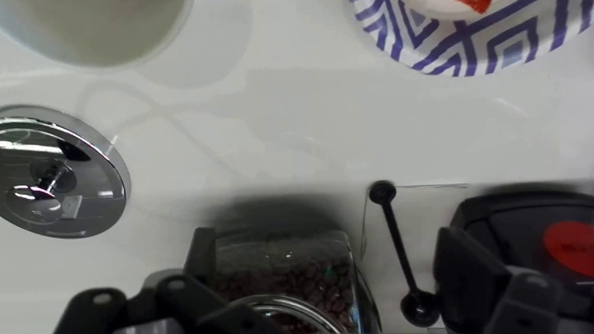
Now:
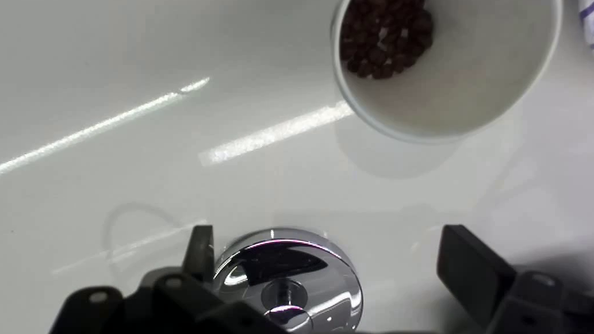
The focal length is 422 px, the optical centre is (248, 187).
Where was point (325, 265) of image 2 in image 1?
[88, 158]
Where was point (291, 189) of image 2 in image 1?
[49, 67]
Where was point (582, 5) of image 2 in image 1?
out of view
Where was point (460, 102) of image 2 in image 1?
[141, 26]
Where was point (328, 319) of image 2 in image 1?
[91, 204]
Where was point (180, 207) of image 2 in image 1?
out of view
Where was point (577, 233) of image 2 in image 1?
[330, 178]
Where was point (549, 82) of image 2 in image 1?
[325, 24]
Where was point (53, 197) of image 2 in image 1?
out of view
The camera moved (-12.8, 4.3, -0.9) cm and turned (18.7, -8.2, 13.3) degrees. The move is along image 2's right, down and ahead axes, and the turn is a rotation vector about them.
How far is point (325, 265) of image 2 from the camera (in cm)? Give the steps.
In image 1: (88, 158)
Lens distortion: small
With the camera's turn undone = (88, 158) rotated by (-18.7, 8.2, -13.3) degrees = (162, 327)
Shift in x = 162 - 325 = -163 px
Pixels from centre = 162 - 248 = -86 px
Depth = (focal length * move right - pixels from centre * move ahead) / shift = (422 * (-12.8) - (-86) * (-0.9)) / (-163) = (-5401.6 - 77.4) / (-163) = -5479 / (-163) = 33.6 cm
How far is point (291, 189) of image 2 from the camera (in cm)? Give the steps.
In image 1: (49, 67)
Lens distortion: small
With the camera's turn undone = (49, 67) rotated by (-18.7, 8.2, -13.3) degrees = (117, 248)
Shift in x = 117 - 291 = -174 px
Pixels from centre = 117 - 248 = -131 px
Depth = (focal length * move right - pixels from centre * move ahead) / shift = (422 * (-12.8) - (-131) * (-0.9)) / (-174) = (-5401.6 - 117.9) / (-174) = -5519.5 / (-174) = 31.7 cm
